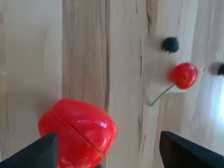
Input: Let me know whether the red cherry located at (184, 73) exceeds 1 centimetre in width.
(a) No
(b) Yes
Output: b
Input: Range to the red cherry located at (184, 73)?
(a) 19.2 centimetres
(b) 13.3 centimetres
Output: a
